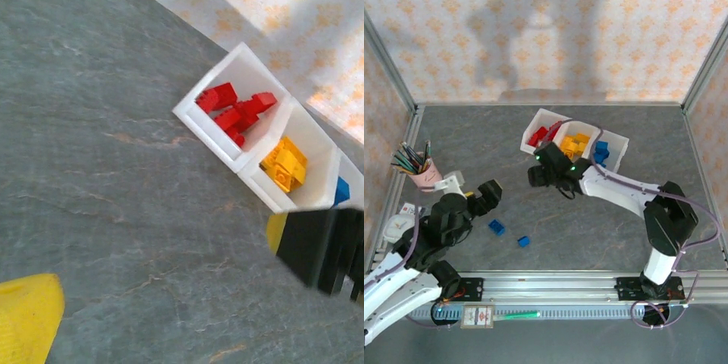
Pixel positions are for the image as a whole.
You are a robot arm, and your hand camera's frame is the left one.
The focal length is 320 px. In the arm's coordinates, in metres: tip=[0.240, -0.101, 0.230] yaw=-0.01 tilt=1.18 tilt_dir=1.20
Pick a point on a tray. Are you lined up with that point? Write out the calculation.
Tray: pixel (207, 130)
Where the gripper would land if lowered straight down: (30, 345)
Gap right in the picture ≈ 0.131 m
Gap up in the picture ≈ 0.255 m
Picture right, in the arm's axes = (cos(yaw), sin(yaw)) = (cos(-0.01), sin(-0.01)) = (1.000, -0.010)
Picture up, in the arm's axes = (-sin(yaw), cos(yaw)) = (0.010, 1.000)
Move = gap right * picture right + gap up * picture up = 0.131 * (1.000, -0.010) + 0.255 * (0.010, 1.000) = (0.134, 0.254) m
Goal = tip + move = (0.240, -0.101) + (0.134, 0.254) = (0.374, 0.153) m
Length of the move = sqrt(0.134^2 + 0.254^2) = 0.287 m
Lined up (within 0.02 m)? 0.287 >= 0.02, so no
